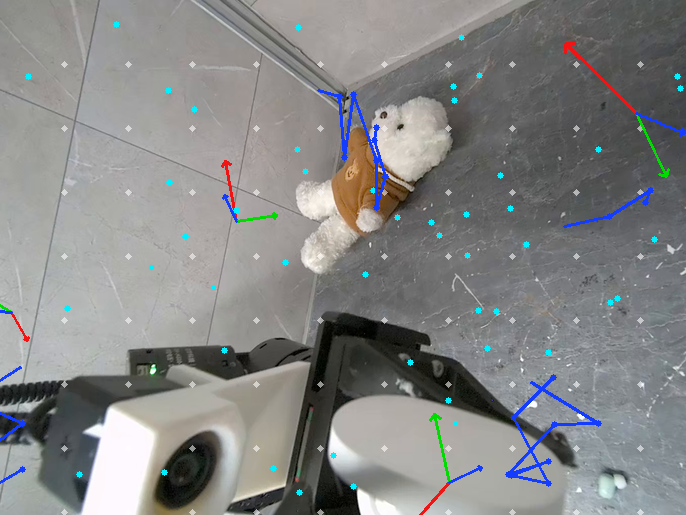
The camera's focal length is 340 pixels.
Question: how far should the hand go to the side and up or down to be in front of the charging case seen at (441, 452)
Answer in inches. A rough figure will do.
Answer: 1 inch to the right and 1 inch up

